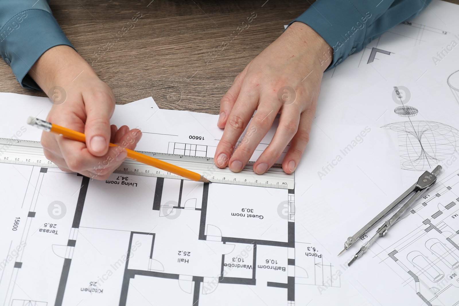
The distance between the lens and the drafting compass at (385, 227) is 36.5cm.
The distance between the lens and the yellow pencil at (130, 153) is 33.4cm.
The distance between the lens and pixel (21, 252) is 34.6cm.
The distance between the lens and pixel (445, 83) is 44.1cm.
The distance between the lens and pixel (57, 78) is 37.7cm.
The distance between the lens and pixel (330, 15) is 43.2cm.
